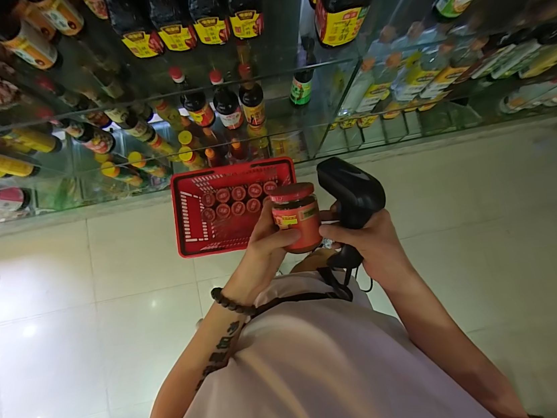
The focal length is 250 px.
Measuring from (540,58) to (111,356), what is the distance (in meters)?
2.559

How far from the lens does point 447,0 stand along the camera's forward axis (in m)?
0.478

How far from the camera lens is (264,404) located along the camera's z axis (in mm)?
231

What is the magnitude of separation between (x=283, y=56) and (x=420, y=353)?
3.270 ft

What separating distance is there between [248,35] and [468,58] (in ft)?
1.912

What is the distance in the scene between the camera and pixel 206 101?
2.412 feet

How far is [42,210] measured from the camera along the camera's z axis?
4.754ft

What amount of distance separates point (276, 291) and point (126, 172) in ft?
2.895

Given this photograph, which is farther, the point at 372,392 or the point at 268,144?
the point at 268,144

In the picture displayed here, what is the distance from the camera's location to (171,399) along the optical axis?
1.136 ft

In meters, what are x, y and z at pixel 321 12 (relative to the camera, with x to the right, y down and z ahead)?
(0.078, -0.357, 0.451)

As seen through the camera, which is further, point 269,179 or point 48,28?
point 269,179

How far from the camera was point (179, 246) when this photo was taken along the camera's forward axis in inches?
37.20

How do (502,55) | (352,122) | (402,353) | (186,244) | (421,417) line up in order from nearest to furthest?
(421,417) < (402,353) < (502,55) < (186,244) < (352,122)

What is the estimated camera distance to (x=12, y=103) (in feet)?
1.685

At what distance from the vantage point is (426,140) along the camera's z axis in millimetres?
1512

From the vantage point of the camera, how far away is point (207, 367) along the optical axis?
1.165 ft

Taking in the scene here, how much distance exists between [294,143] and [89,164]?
106.5 cm

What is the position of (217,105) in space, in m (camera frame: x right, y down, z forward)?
(-0.173, -0.294, 0.702)

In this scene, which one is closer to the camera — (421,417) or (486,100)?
(421,417)

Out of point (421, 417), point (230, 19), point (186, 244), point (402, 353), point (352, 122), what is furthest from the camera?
point (352, 122)

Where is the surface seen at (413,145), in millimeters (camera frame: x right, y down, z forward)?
(866, -407, 1596)

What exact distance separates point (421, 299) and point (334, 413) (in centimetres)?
19.3
